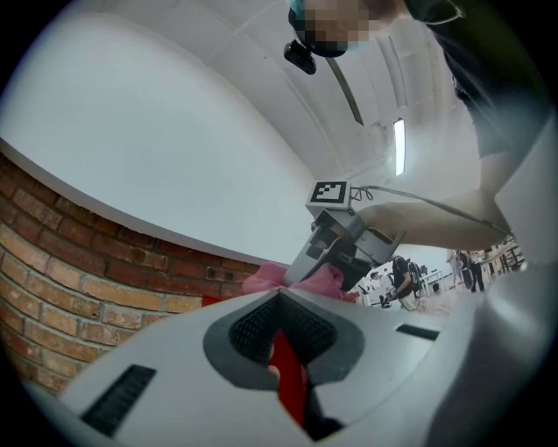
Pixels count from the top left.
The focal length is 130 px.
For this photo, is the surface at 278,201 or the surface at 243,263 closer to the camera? the surface at 243,263
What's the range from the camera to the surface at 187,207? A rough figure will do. about 12 in
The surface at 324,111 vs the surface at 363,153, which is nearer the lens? the surface at 324,111
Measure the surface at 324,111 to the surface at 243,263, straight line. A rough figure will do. about 84 in
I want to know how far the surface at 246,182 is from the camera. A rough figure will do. about 23 in
